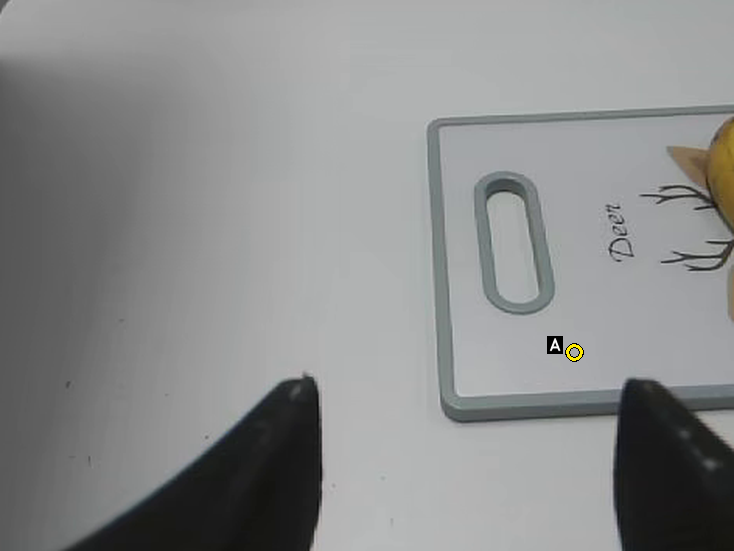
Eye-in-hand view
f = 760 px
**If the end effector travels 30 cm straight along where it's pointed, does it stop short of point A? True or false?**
False

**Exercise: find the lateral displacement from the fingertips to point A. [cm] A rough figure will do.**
6 cm to the right

